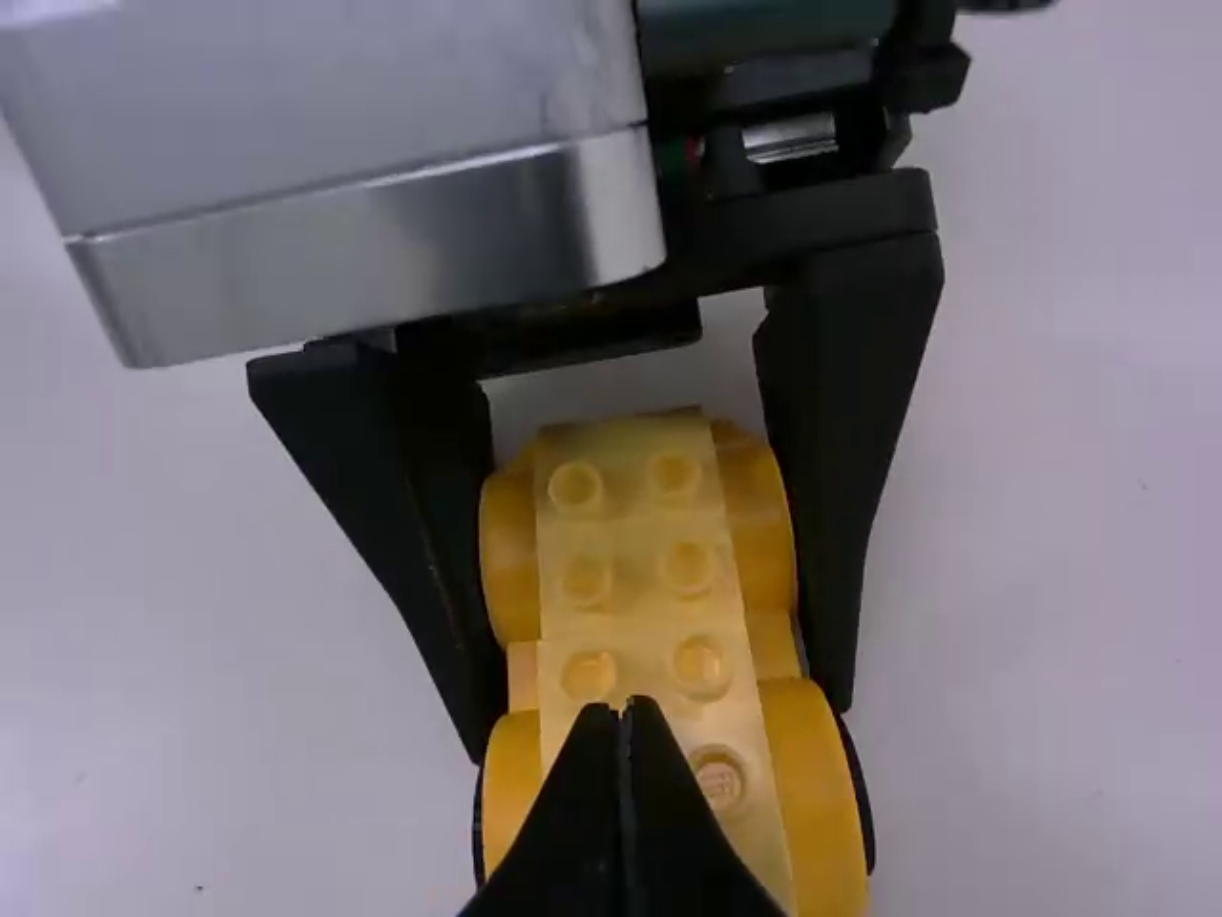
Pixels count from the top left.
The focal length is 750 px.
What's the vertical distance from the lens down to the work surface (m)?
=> The camera is at 0.152 m.
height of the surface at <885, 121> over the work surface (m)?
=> Its height is 0.080 m.
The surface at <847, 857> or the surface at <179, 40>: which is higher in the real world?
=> The surface at <179, 40> is higher.
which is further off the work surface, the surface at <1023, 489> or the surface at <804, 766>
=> The surface at <804, 766> is higher.
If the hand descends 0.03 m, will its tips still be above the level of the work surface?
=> yes
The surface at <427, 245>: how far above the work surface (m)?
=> Its height is 0.116 m.
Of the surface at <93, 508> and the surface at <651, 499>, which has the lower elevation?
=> It's the surface at <93, 508>.
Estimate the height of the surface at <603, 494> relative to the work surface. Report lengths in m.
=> Its height is 0.046 m.
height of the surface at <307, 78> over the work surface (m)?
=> Its height is 0.125 m.
